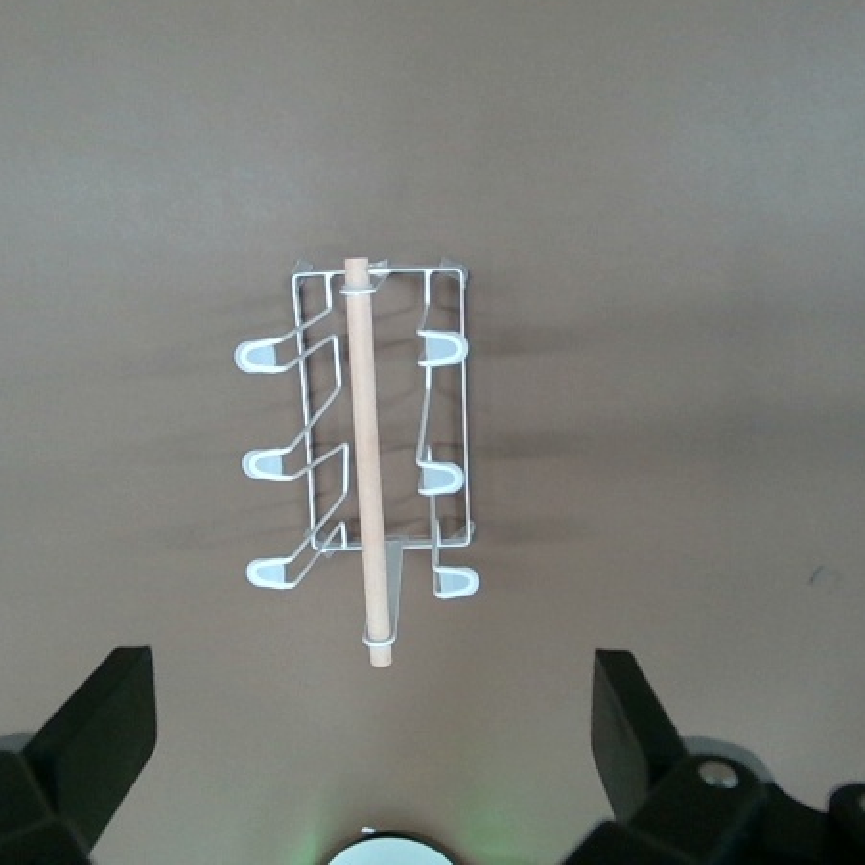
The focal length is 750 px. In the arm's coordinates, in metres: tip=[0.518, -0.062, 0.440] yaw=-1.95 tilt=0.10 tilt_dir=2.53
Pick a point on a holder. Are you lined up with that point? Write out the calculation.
Holder: at (444, 480)
Going straight down, the gripper lands at: (420, 387)
Offset right in the image ~ 0.017 m
Offset up in the image ~ -0.033 m
Image right, in the arm's axes = (cos(yaw), sin(yaw)) = (cos(-1.95), sin(-1.95)) = (-0.370, -0.929)
Image up, in the arm's axes = (-sin(yaw), cos(yaw)) = (0.929, -0.370)
Move = offset right * image right + offset up * image up = 0.017 * (-0.370, -0.929) + (-0.033) * (0.929, -0.370) = (-0.037, -0.004) m
New position = tip + move = (0.518, -0.062) + (-0.037, -0.004) = (0.481, -0.066) m
Distance to move = sqrt((-0.037)**2 + (-0.004)**2) = 0.037 m
Lined up (within 0.02 m)? 0.037 >= 0.02, so no
